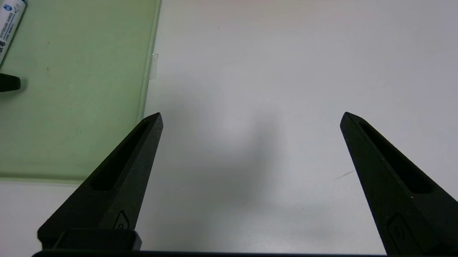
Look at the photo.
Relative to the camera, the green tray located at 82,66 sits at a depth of 0.24 m.
